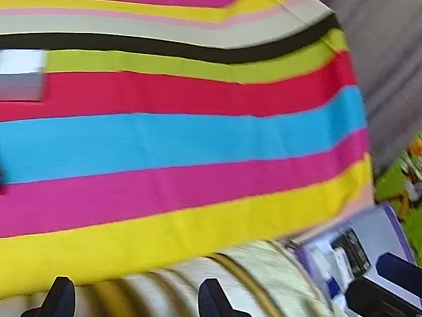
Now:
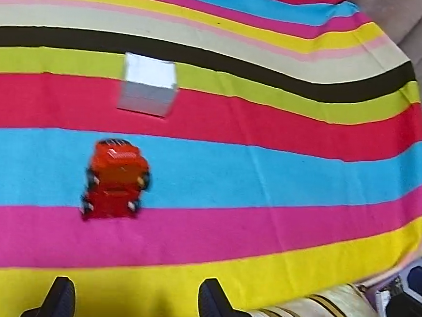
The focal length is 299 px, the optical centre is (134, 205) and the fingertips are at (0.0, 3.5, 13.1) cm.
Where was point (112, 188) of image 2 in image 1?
out of view
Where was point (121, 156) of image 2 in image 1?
out of view
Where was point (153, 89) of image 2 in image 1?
[19, 77]
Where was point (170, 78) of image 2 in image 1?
[37, 63]
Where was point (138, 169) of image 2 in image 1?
out of view
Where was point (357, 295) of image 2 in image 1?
[276, 251]
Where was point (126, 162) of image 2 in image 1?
out of view
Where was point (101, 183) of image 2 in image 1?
out of view
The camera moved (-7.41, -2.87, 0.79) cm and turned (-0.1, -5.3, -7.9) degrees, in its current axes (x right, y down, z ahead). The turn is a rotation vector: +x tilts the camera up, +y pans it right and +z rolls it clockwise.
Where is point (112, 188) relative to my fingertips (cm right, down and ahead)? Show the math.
In image 1: out of view, so can't triangulate
Depth by eye ≈ 17.0 cm
Right of the camera = (x - centre x) · depth / focal length = (112 - 134) · 17.0 / 299 = -1.3 cm
Down from the camera = (y - centre y) · depth / focal length = (188 - 205) · 17.0 / 299 = -1.0 cm
Offset = (right, down, depth) - fingertips = (-1.3, -1.0, 17.0) - (0.0, 3.5, 13.1) = (-1.3, -4.5, 3.9) cm
Between the fingers? no
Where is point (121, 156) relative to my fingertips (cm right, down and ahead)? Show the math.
In image 1: out of view, so can't triangulate
Depth by eye ≈ 15.8 cm
Right of the camera = (x - centre x) · depth / focal length = (121 - 134) · 15.8 / 299 = -0.7 cm
Down from the camera = (y - centre y) · depth / focal length = (156 - 205) · 15.8 / 299 = -2.6 cm
Offset = (right, down, depth) - fingertips = (-0.7, -2.6, 15.8) - (0.0, 3.5, 13.1) = (-0.7, -6.1, 2.7) cm
Between the fingers? no
